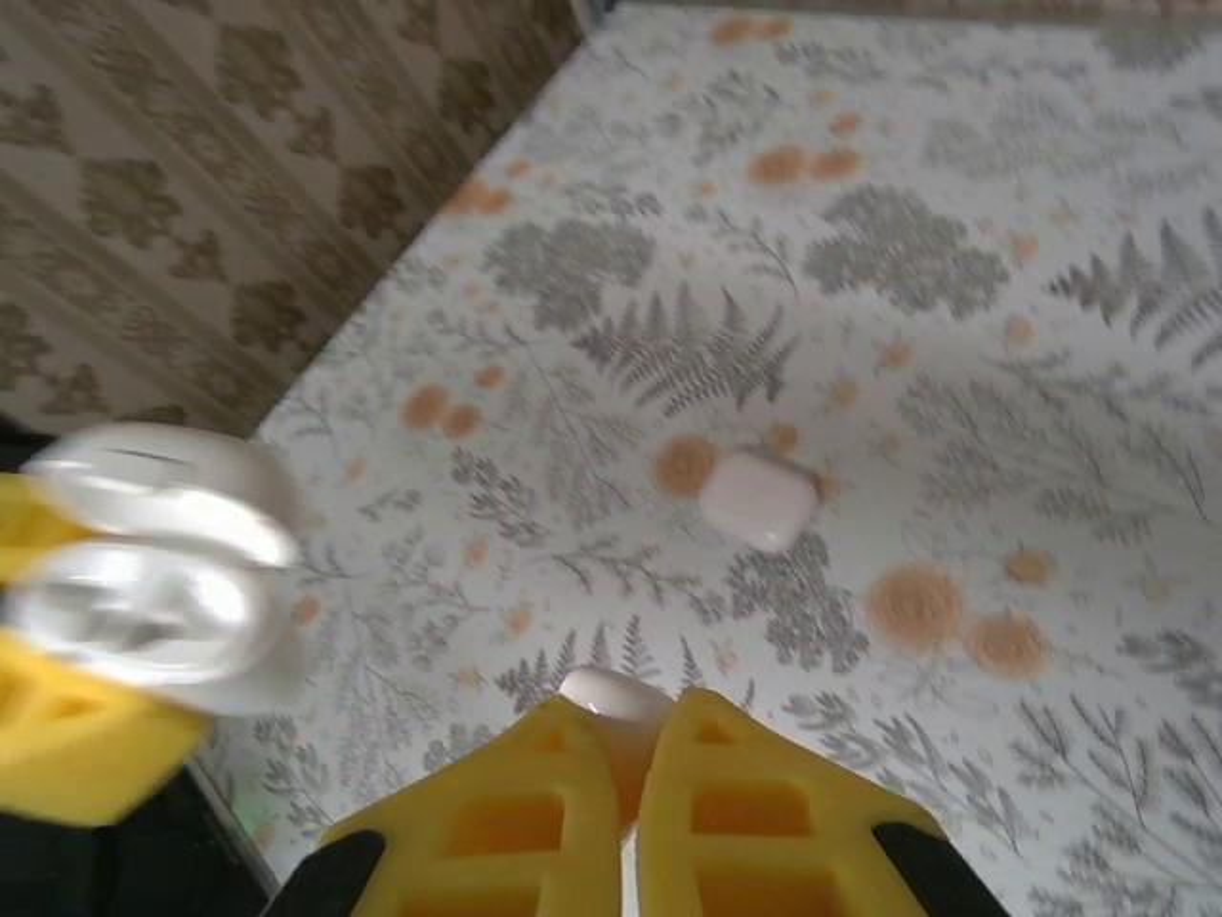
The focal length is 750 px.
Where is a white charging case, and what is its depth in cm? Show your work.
Position in the image: (163, 606)
Opposite edges: (148, 689), (182, 428)
Size in pixels = √((182 − 148)² + (689 − 428)²) = 263 px
Real size ≈ 4.2 cm
Depth = focal length × real size ÷ size in pixels = 750 × 4.2 ÷ 263 = 12.0 cm
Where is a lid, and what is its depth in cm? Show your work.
Position in the image: (155, 482)
Opposite edges: (36, 456), (295, 512)
Size in pixels = √((295 − 36)² + (512 − 456)²) = 265 px
Real size ≈ 4.4 cm
Depth = focal length × real size ÷ size in pixels = 750 × 4.4 ÷ 265 = 12.5 cm
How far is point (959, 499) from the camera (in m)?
0.366
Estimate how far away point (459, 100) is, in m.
0.710
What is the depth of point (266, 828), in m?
0.430
